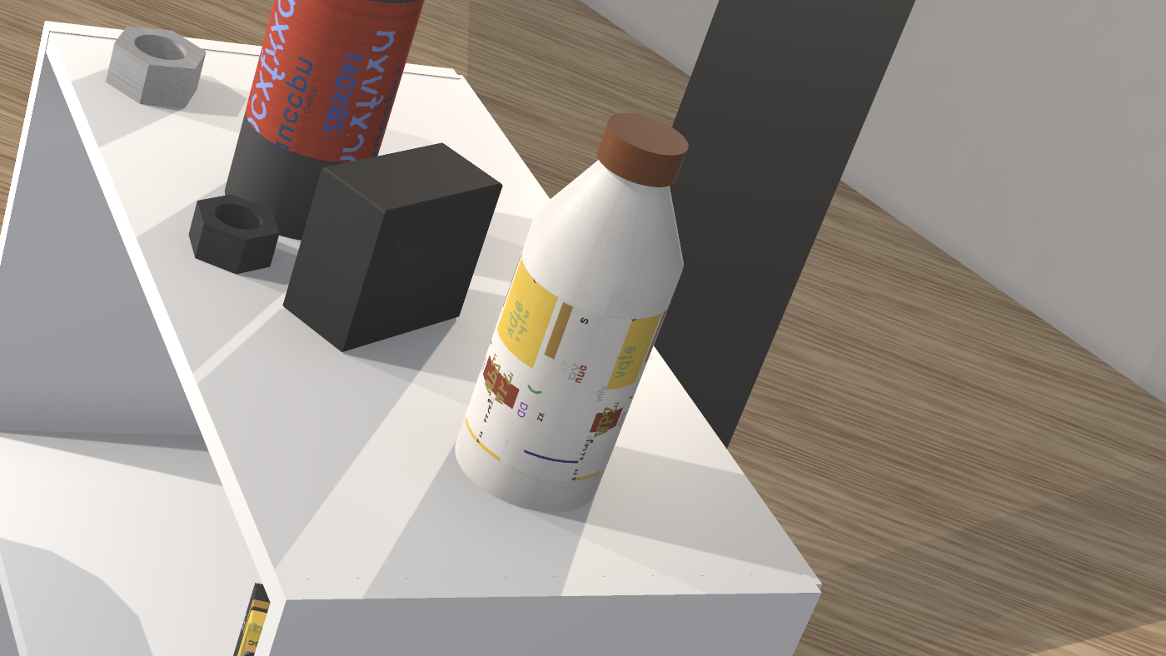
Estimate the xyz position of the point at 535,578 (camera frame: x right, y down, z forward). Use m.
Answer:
(-0.017, 0.090, 0.763)

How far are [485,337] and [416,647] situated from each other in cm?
18.8

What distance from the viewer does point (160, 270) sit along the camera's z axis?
2.831 ft

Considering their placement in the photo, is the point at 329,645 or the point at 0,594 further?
the point at 0,594

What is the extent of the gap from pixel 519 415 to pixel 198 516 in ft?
1.288

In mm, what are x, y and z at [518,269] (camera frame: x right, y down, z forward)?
(-23, -21, 777)

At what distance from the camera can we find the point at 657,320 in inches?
30.48

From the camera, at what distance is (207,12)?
4.075m

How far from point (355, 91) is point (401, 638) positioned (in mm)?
255

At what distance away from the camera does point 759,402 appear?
11.332 ft

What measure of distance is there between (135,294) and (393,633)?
1.429ft

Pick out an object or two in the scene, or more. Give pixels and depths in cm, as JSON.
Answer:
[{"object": "box", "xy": [391, 245], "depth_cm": 83.7}]

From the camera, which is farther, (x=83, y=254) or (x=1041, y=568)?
(x=1041, y=568)

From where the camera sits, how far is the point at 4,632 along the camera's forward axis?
3.989 feet

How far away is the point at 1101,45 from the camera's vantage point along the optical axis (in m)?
3.902

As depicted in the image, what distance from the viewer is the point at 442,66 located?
4.210 m

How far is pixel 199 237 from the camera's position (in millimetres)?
876

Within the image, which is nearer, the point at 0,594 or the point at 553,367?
the point at 553,367
